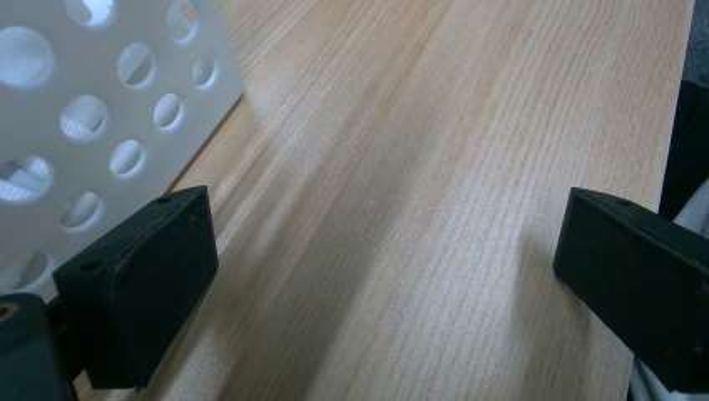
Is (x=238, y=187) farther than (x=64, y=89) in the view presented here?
Yes

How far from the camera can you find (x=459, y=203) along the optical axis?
0.351ft

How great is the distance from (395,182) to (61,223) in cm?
8.3

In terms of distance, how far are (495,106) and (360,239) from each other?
66 mm

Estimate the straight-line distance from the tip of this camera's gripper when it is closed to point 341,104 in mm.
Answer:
38

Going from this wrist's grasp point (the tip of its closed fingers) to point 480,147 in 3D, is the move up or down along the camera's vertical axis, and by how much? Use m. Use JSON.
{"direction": "up", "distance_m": 0.019}

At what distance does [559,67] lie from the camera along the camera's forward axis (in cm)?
12.9

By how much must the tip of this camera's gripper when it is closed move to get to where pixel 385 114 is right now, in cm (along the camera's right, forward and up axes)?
(0.0, 0.8, 3.0)

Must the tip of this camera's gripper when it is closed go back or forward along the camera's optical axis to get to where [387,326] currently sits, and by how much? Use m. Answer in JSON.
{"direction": "back", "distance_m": 0.019}

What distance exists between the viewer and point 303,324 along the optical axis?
93mm

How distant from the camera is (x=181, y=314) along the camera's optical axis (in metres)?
0.07

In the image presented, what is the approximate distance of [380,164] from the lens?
0.367 ft

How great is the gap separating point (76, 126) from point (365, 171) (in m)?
0.07

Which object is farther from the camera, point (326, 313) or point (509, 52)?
point (509, 52)

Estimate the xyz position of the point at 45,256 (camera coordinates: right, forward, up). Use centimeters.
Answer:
(-6.7, 7.8, -1.2)

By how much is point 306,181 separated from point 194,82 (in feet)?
0.13

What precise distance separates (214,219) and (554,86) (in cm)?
12.0

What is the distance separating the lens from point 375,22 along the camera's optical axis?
13.6 cm

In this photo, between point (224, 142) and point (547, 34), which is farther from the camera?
point (547, 34)

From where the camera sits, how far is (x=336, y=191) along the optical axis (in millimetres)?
108

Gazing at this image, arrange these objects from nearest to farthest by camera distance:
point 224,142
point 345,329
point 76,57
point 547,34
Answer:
point 76,57 < point 345,329 < point 224,142 < point 547,34

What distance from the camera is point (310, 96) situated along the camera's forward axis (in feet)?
0.40

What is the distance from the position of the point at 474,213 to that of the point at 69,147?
0.324 ft

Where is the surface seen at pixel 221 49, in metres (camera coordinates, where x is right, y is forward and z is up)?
(-0.037, 0.100, 0.042)

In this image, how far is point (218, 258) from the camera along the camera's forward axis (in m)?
0.10

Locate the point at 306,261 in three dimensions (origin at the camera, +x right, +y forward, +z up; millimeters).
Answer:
(-13, 99, -17)

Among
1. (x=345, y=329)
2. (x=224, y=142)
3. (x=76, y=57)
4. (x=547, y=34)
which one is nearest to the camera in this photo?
(x=76, y=57)
